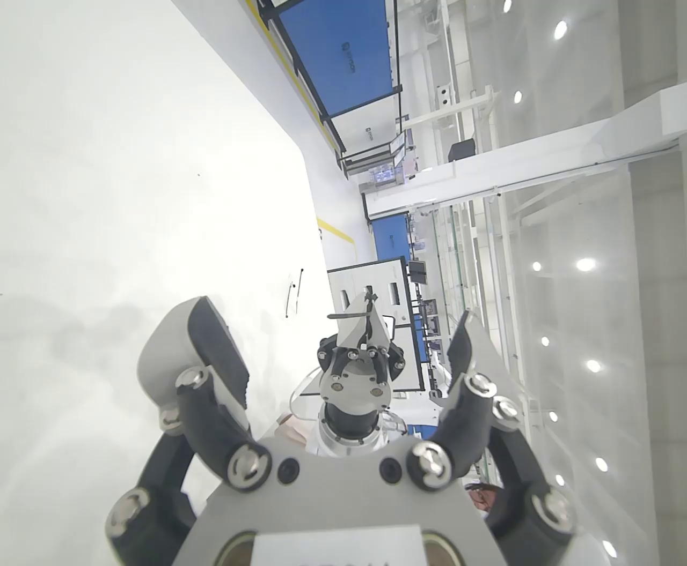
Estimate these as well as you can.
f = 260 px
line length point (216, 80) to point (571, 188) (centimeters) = 412
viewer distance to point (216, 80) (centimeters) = 36
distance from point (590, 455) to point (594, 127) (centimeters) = 395
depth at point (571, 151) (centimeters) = 239
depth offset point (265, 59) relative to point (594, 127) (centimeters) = -60
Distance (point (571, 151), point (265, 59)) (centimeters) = 297
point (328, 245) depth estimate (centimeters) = 234
